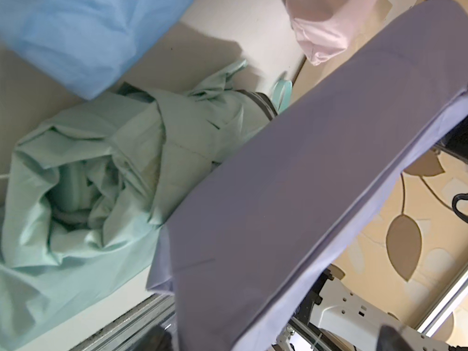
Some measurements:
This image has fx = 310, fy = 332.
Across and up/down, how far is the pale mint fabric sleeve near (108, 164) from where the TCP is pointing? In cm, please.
Just 5.6 cm left and 4.0 cm up.
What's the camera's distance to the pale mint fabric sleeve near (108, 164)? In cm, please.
About 10.7 cm.
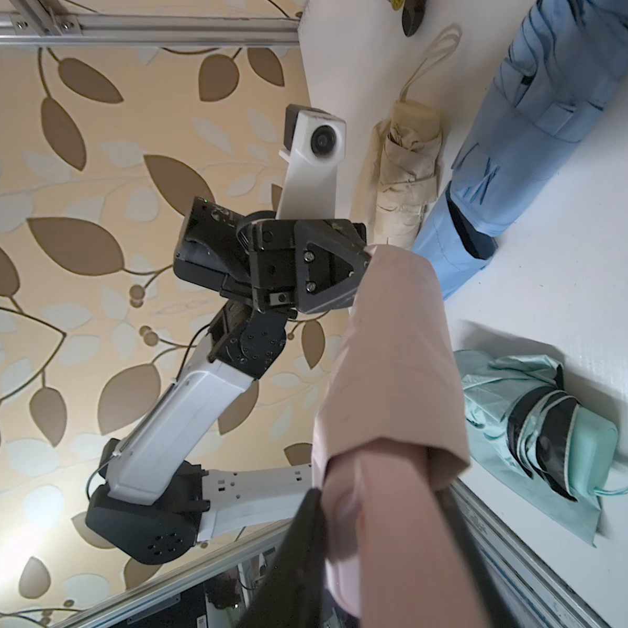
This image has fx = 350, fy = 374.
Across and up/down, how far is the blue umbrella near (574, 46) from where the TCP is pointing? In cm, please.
Just 10.9 cm right and 12.0 cm up.
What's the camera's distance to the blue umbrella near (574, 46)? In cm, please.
About 18.5 cm.
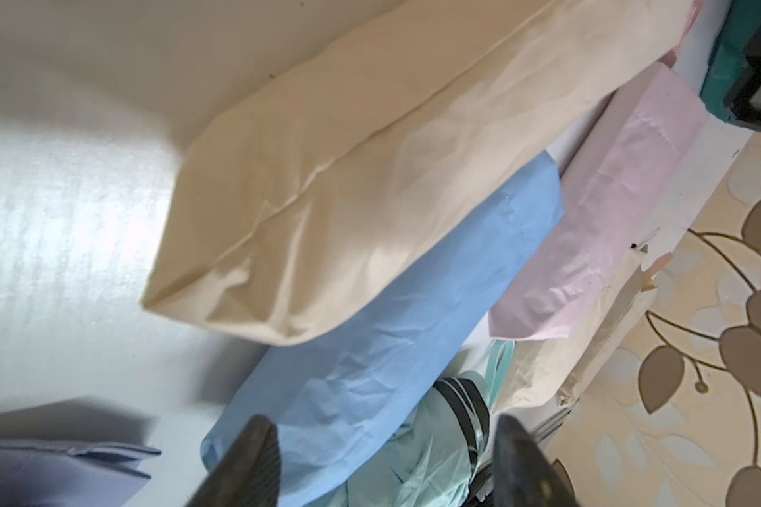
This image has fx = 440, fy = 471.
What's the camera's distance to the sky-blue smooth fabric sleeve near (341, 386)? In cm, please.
About 14.6 cm.
